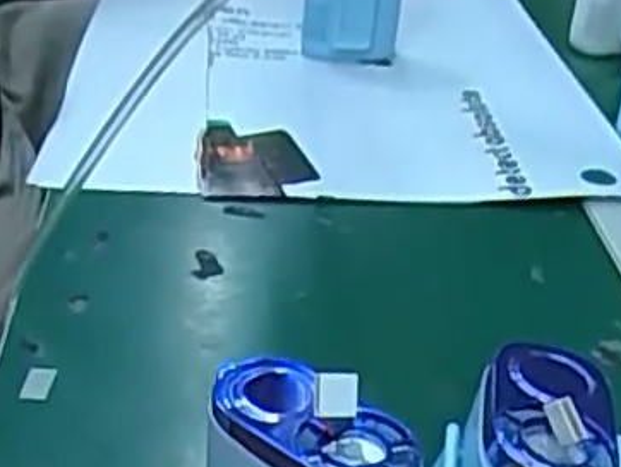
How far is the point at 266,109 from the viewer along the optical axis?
0.81 metres

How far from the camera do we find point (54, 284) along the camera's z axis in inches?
19.70

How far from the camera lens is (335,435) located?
0.30 m

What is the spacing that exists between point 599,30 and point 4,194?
18.53 inches

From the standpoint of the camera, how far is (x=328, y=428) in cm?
30.2

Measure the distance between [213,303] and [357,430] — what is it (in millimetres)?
209

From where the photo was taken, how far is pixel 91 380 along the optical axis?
1.460 ft

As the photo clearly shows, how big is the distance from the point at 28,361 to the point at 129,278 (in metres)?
0.08

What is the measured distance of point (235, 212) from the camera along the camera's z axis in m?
0.58

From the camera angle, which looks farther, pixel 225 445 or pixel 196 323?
pixel 196 323

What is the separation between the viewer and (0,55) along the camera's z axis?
1.03 metres

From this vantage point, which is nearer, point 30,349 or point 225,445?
point 225,445

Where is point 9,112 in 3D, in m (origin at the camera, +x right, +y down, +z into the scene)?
(-0.281, -0.114, 0.982)

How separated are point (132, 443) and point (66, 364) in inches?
2.31

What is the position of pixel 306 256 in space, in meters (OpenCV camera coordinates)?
(-0.003, 0.012, 0.564)

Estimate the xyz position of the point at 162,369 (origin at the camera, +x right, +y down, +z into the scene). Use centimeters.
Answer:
(-6.5, 6.0, 46.0)

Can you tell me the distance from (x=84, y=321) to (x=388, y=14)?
0.35m

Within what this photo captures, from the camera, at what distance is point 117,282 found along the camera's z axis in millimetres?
502

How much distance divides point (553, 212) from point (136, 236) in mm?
224

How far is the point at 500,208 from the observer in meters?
0.59
